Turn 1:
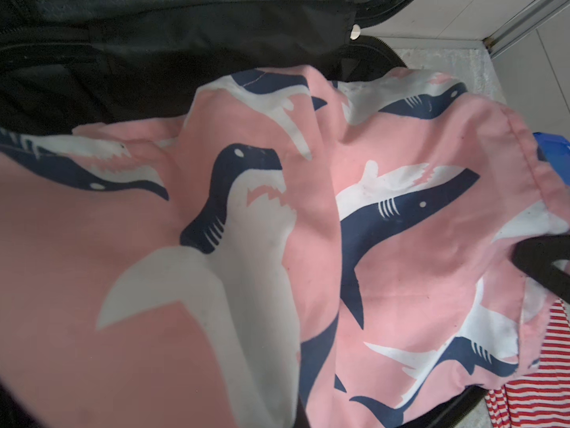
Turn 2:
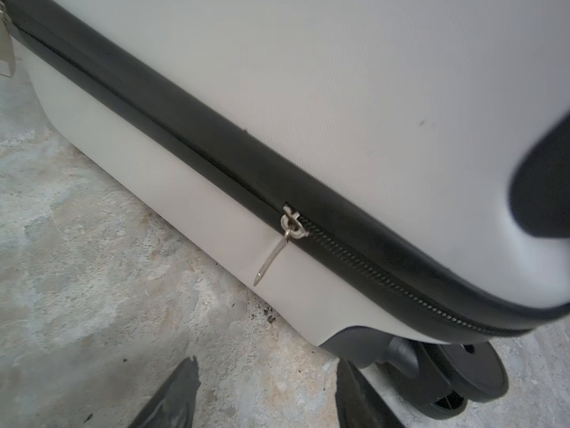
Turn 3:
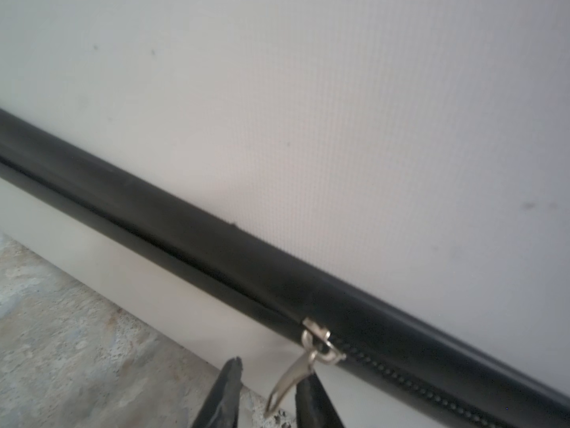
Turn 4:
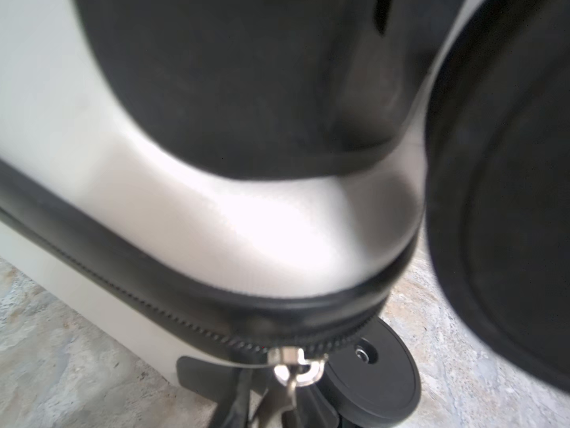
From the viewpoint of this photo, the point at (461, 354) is 8.0 in away.
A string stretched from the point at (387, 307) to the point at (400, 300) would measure 0.6 in.
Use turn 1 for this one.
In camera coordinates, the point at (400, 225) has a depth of 7.4 in.
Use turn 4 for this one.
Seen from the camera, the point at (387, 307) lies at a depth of 8.5 in.
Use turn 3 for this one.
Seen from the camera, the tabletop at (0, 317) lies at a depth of 6.0 in.
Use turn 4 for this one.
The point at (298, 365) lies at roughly 2.7 in from the camera.
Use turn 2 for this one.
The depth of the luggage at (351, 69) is 3.1 in.
